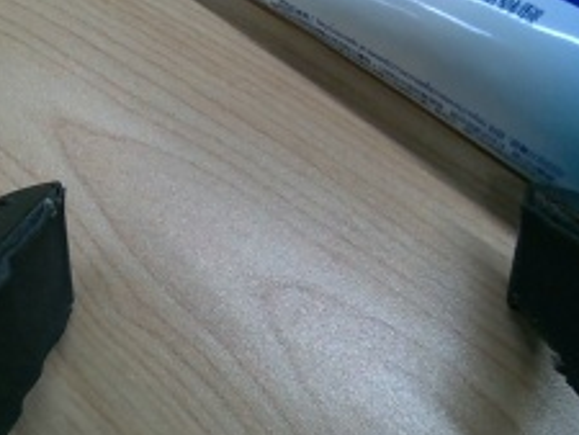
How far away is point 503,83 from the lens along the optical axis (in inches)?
3.94

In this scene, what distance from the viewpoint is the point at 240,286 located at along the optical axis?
10.4cm

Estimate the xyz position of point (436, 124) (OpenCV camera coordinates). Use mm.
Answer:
(31, -20, 122)

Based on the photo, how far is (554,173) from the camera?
0.103m

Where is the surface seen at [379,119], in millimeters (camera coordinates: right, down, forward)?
(19, -21, 122)

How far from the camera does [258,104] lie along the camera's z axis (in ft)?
0.399

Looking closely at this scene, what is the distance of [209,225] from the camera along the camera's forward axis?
109 millimetres

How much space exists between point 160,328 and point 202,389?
1.3 cm

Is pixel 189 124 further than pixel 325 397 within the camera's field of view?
Yes

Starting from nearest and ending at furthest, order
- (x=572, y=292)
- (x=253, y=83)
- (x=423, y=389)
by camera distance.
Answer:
(x=572, y=292), (x=423, y=389), (x=253, y=83)

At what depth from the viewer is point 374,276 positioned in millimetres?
107

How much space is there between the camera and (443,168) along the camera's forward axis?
118 mm

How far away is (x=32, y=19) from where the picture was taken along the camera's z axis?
5.05 inches

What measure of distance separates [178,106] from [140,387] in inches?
2.31

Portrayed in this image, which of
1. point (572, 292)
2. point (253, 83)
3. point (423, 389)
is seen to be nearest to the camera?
point (572, 292)

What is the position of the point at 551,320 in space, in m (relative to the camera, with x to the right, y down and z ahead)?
(0.037, 0.014, 0.084)

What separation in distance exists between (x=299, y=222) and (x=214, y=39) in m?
0.050

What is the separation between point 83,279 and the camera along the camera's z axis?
4.04 inches

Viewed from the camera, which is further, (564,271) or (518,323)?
(518,323)

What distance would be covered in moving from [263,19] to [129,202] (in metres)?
0.057

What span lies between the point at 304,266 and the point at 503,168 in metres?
0.047

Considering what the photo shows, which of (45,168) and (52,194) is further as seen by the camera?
(45,168)
